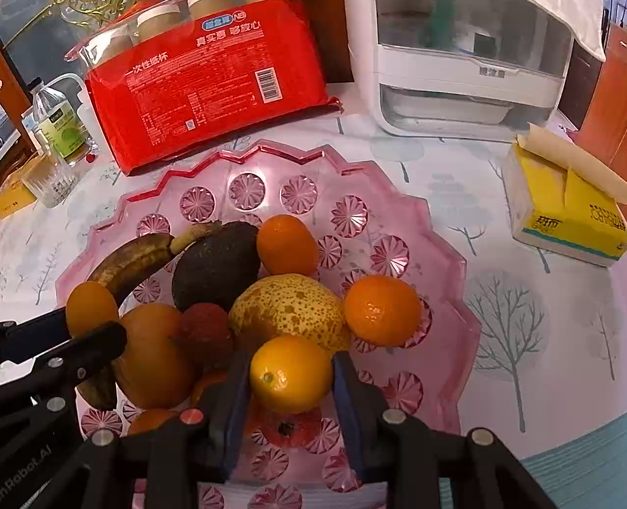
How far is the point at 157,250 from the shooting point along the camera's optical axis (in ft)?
0.627

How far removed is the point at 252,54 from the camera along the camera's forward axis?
0.926 feet

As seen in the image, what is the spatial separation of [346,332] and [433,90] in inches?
9.73

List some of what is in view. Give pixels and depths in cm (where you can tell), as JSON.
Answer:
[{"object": "yellow-orange citrus", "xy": [290, 373], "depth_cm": 9.8}, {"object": "speckled pear", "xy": [285, 309], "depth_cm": 14.6}, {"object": "frosted glass door", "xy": [44, 20]}]

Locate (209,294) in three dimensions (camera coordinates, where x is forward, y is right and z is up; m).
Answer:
(0.177, -0.064, -0.024)

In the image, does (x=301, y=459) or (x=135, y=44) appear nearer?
(x=301, y=459)

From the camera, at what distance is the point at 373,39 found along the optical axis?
0.224 metres

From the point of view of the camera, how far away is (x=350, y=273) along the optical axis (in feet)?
0.659

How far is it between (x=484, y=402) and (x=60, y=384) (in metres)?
0.235

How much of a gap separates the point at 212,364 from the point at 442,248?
14.1cm

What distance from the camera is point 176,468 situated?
0.051 metres

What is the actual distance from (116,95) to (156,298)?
253mm

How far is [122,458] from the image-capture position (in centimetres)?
5.4

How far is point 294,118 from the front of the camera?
0.364 metres

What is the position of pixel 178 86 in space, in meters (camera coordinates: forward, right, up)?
(0.279, -0.147, 0.196)

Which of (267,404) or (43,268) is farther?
(43,268)

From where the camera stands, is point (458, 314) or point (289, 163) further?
point (289, 163)

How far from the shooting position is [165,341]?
14.0 centimetres
